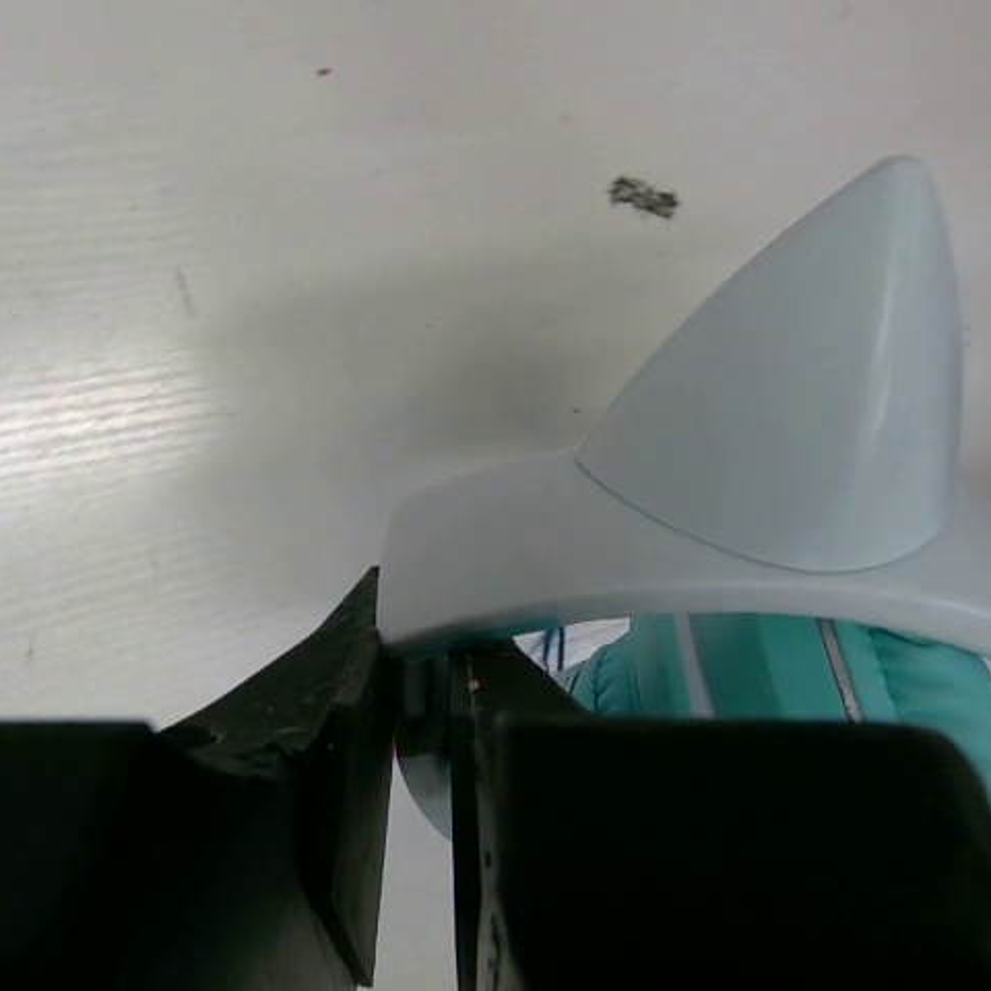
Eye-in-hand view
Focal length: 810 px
**Question:** Would a ruler show the pointed ear at (785, 432) as wider than 60 mm? True or false?
**Answer:** false

